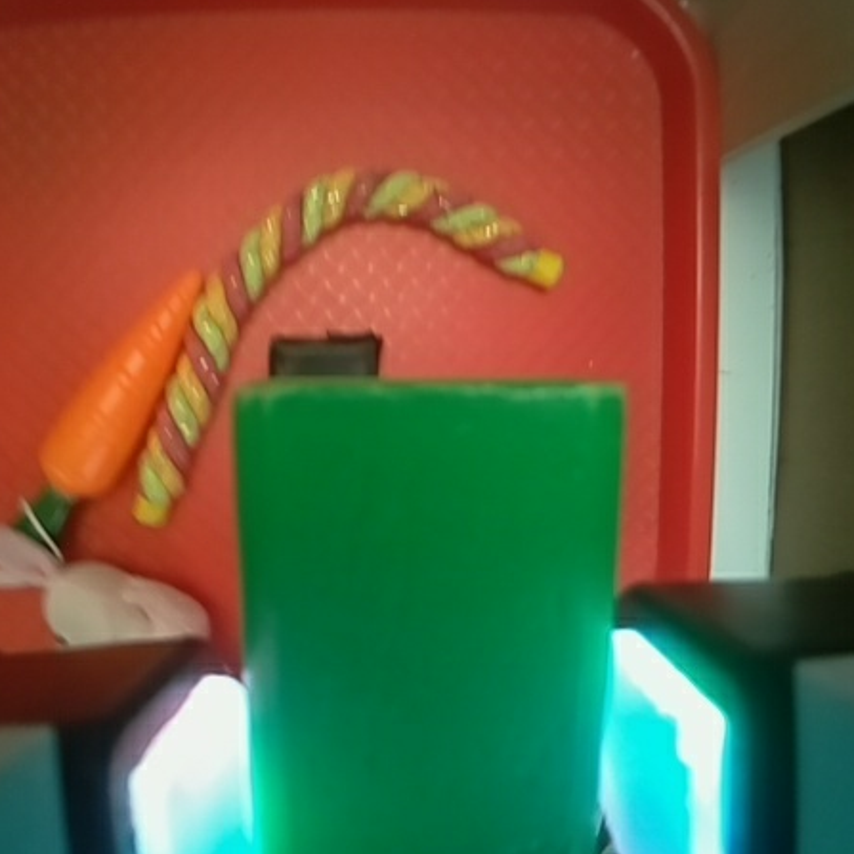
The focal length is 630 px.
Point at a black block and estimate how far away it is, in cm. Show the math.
Location: (323, 356)
Edge pixels: (270, 354), (381, 354)
Size in the image = 381 - 270 = 111 px
Real size ~ 4.0 cm
Depth = focal length * real size / size in the image = 630 * 4.0 / 111 = 22.7 cm
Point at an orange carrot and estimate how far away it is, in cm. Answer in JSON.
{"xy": [119, 400], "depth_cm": 22.2}
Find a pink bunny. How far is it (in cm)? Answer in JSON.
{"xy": [111, 598], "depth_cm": 22.8}
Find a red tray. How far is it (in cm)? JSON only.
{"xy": [692, 277], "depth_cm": 24.3}
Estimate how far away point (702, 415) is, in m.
0.253
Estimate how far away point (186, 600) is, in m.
0.240
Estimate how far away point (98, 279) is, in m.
0.231
